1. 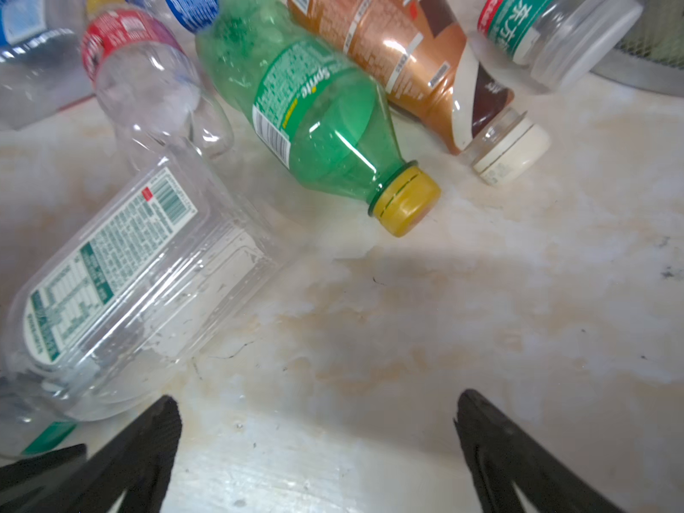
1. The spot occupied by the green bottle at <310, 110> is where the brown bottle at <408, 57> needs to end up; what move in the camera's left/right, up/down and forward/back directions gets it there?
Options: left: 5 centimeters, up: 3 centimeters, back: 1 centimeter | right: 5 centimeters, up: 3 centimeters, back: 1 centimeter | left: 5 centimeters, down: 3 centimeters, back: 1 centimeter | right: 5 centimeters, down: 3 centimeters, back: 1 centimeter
left: 5 centimeters, down: 3 centimeters, back: 1 centimeter
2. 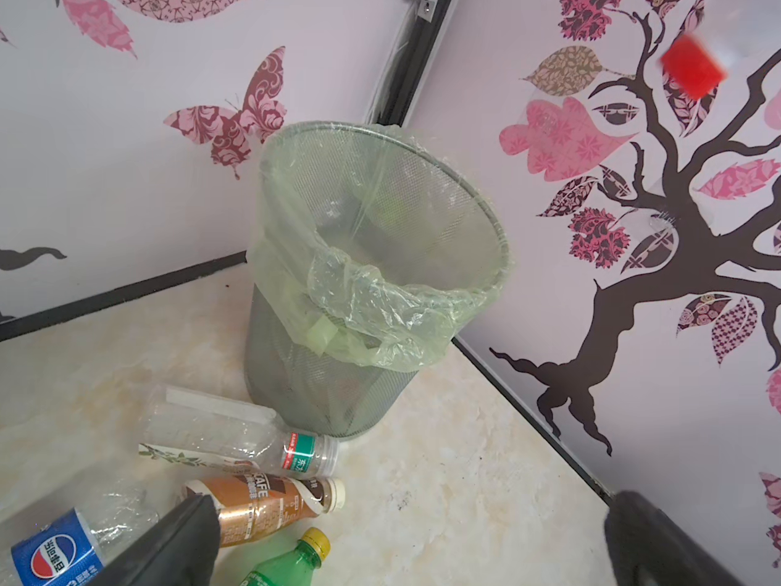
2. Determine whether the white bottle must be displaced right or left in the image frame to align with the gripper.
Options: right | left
right
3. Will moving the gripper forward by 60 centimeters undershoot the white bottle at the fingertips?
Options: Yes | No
No
